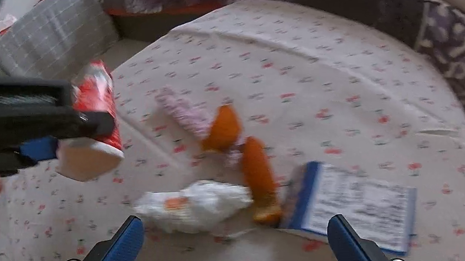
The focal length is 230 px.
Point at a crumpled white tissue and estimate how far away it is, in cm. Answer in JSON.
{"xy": [196, 206], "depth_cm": 15.7}
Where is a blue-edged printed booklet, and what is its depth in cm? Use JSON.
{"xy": [351, 206], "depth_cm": 14.5}
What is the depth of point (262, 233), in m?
0.16
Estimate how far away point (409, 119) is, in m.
0.19
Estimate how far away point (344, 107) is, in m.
0.21
